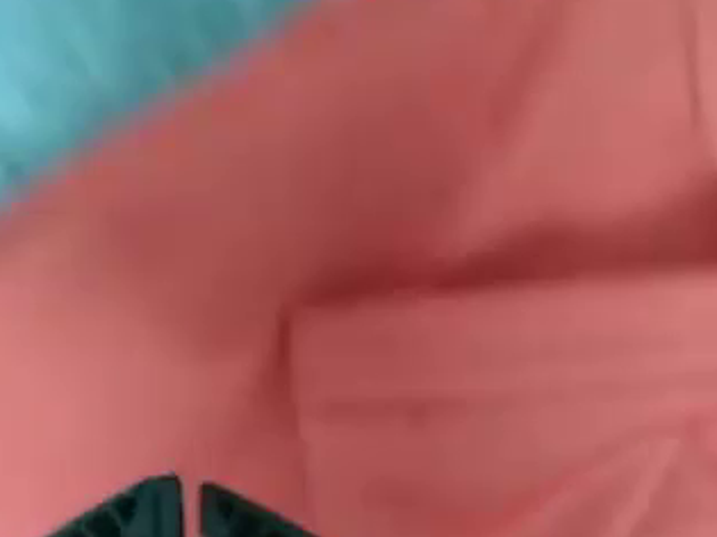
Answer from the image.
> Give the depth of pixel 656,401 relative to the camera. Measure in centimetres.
Approx. 19 cm.
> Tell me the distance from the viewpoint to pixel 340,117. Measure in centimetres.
Approx. 18 cm.
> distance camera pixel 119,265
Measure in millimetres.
Approx. 184 mm.
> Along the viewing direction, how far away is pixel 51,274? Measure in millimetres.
Approx. 183 mm.
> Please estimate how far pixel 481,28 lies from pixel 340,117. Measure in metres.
Approx. 0.03 m.
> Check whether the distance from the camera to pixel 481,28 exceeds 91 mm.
Yes.
